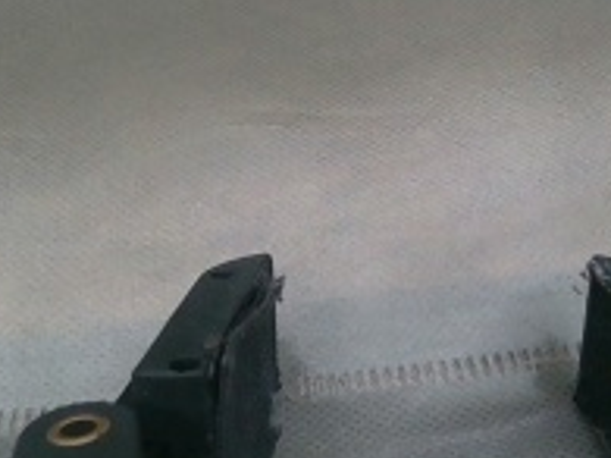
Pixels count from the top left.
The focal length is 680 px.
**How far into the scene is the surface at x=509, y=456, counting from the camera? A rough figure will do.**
Roughly 4 in

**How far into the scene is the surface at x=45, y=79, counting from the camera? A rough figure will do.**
Roughly 7 in

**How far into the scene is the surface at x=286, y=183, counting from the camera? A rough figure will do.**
Roughly 6 in

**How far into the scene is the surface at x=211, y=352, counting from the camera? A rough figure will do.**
Roughly 3 in

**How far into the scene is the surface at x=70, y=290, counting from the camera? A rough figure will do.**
Roughly 6 in

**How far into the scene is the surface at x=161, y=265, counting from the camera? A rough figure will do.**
Roughly 6 in

